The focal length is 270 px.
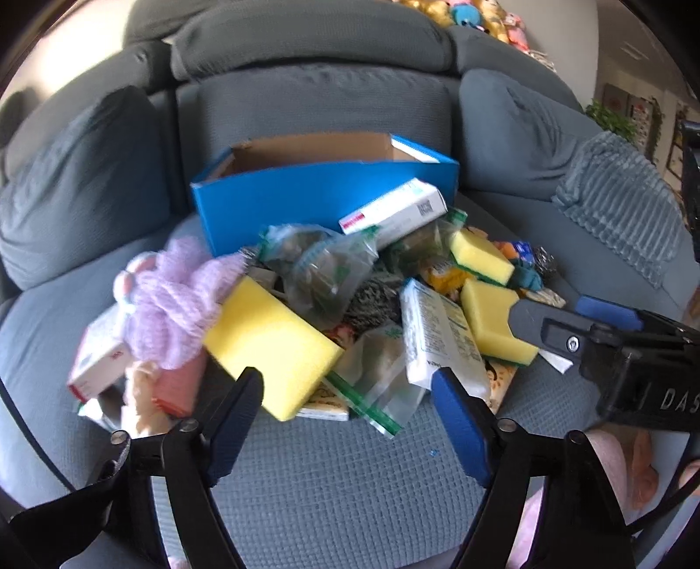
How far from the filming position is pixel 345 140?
443mm

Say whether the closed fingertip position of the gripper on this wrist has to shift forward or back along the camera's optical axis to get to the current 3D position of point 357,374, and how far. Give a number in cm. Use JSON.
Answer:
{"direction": "forward", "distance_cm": 4.9}

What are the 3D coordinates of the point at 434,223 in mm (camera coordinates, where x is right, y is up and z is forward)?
(93, 80, 269)

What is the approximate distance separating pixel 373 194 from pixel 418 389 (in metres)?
0.214

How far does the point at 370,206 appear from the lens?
292 mm

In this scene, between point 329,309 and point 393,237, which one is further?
point 393,237

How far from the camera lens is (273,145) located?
42.0 cm

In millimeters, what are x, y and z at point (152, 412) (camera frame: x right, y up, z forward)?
(-149, -87, 154)

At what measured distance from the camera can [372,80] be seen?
0.407 metres

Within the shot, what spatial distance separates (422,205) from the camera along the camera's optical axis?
25.2 cm

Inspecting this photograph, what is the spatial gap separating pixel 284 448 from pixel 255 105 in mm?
521

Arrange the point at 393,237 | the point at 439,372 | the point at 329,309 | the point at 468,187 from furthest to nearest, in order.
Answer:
the point at 468,187, the point at 393,237, the point at 329,309, the point at 439,372

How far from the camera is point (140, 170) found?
13.99 inches

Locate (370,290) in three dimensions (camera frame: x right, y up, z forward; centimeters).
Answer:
(2.1, 0.8, 24.3)

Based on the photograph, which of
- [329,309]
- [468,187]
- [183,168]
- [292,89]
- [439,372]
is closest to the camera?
[439,372]

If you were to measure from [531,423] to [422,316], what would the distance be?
6.06 inches

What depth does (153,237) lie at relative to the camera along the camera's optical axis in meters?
0.410

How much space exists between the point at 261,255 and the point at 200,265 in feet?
0.223

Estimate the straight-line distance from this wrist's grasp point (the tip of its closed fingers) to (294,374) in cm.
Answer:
4.7

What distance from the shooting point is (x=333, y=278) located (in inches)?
7.77

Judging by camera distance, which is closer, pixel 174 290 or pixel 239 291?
pixel 174 290

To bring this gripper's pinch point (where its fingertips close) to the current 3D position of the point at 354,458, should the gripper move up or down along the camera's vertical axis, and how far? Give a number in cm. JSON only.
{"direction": "down", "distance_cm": 8.5}

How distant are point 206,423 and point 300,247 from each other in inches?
8.10

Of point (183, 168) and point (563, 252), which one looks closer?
point (563, 252)

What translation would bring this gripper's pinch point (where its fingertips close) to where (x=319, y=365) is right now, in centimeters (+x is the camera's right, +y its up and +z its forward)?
(-1.7, -0.6, 3.3)

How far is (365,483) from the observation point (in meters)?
0.163

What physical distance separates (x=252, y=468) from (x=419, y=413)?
141mm
